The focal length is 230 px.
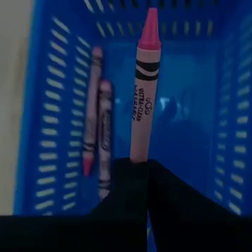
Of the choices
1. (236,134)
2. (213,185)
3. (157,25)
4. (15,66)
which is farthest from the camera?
(15,66)

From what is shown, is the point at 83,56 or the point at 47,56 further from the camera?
the point at 83,56

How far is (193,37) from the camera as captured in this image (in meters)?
0.147

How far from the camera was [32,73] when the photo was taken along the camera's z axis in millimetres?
114

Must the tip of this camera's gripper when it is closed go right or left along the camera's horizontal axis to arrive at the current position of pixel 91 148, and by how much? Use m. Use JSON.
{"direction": "left", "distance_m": 0.034}

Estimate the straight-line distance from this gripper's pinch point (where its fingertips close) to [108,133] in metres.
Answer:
0.053

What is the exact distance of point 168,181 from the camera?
7.8 centimetres

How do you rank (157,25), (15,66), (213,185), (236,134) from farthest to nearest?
(15,66)
(213,185)
(236,134)
(157,25)

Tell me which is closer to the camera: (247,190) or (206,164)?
(247,190)

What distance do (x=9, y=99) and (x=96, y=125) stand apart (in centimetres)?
8.3

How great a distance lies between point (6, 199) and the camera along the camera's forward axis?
182 millimetres

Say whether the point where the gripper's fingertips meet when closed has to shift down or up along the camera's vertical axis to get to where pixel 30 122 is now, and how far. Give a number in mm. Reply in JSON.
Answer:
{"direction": "up", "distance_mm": 20}

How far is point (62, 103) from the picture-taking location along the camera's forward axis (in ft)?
0.449

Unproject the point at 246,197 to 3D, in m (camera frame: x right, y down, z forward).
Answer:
(0.051, 0.030, 0.096)

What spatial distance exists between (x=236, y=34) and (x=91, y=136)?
0.347 feet

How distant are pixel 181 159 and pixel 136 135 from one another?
6.6 cm

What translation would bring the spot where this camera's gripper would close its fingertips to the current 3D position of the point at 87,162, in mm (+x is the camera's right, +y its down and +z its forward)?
(-37, 6, 46)

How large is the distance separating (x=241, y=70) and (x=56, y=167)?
0.114 m

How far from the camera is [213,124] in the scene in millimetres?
146

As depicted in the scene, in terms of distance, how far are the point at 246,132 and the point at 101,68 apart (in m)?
0.101

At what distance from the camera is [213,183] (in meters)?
0.141

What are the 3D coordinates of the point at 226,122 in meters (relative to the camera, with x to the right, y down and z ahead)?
(0.056, -0.002, 0.128)

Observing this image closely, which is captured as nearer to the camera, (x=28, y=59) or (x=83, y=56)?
(x=28, y=59)

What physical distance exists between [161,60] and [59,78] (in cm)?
6.8

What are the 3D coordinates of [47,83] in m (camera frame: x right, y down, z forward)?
(-0.042, -0.023, 0.123)

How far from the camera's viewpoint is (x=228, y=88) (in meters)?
0.130

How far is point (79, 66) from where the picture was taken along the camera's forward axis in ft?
0.491
